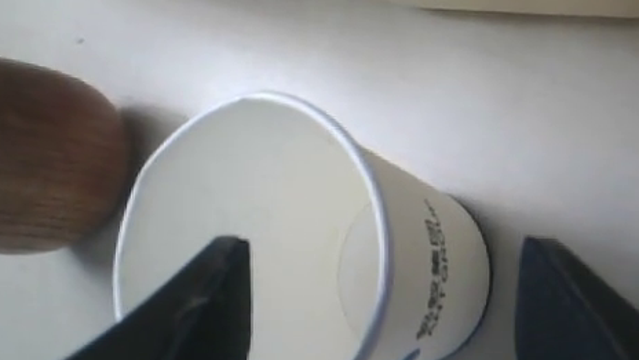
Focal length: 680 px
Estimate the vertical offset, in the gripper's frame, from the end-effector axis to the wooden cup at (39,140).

2.5 centimetres down

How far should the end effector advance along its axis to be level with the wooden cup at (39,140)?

12.3 centimetres

